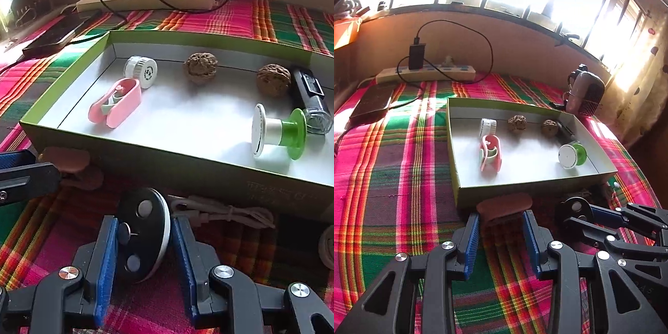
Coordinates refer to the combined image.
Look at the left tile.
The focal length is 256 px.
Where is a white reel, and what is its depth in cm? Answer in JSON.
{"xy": [142, 70], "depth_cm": 20.4}
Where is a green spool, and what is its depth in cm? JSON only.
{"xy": [278, 131], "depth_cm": 13.8}
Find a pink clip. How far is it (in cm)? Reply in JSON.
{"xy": [118, 104], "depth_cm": 18.7}
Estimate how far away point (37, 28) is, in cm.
45.0
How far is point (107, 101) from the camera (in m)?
0.20
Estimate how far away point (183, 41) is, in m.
0.22
